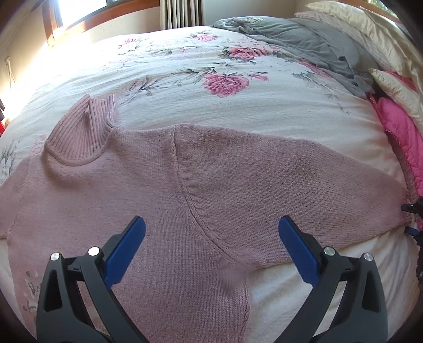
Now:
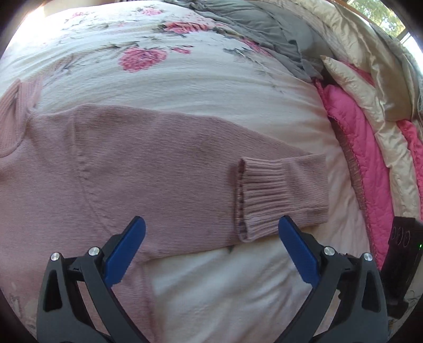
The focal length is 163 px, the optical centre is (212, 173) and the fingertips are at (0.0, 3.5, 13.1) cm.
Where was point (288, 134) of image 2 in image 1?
[359, 152]
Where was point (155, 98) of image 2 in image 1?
[251, 122]
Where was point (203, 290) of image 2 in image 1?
[294, 298]
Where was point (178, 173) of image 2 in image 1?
[285, 190]
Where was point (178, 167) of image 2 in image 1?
[285, 184]
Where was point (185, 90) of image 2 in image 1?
[277, 115]
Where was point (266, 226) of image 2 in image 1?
[349, 237]
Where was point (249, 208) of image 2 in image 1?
[338, 220]
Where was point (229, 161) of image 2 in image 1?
[322, 178]
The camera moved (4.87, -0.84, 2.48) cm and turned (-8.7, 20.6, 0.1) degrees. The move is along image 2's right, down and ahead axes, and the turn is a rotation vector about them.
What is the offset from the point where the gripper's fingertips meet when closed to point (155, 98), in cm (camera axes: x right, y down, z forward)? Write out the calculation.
Same point in image 1: (251, 122)
Lens distortion: too large to triangulate
Estimated depth ≈ 17.1 cm
Right of the camera ≈ -6.8 cm
Down from the camera ≈ -9.0 cm
From the fingertips = (right, down, depth) − fingertips = (-6.8, -9.0, 17.1) − (0.0, 3.5, 13.1) = (-6.8, -12.5, 4.0) cm
Between the fingers? no
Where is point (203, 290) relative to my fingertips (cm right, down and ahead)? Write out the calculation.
Same point in image 1: (294, 298)
Lens distortion: too large to triangulate
Estimated depth ≈ 13.5 cm
Right of the camera ≈ -1.0 cm
Down from the camera ≈ 12.1 cm
From the fingertips = (right, down, depth) − fingertips = (-1.0, 12.1, 13.5) − (0.0, 3.5, 13.1) = (-1.0, 8.6, 0.4) cm
Between the fingers? no
